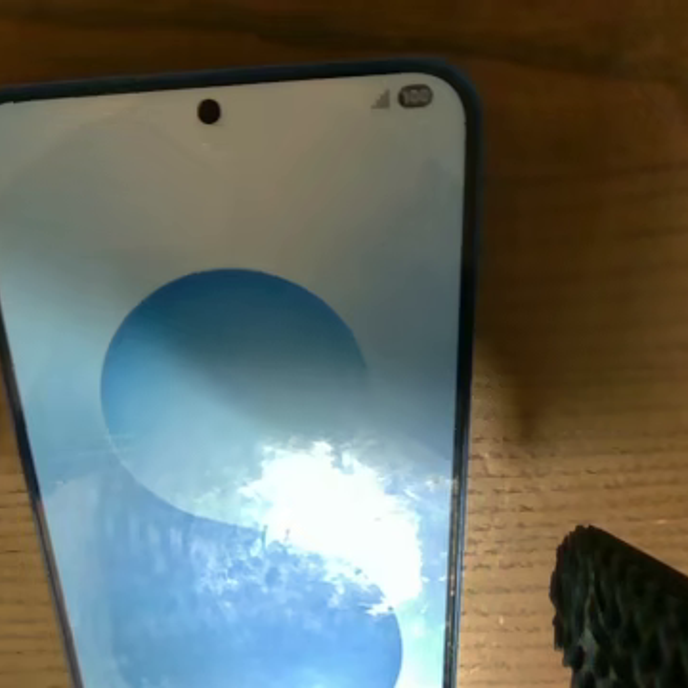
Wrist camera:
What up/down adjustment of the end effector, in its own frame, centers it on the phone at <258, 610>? Down: 22 millimetres.
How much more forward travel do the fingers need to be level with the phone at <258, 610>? 11 millimetres.
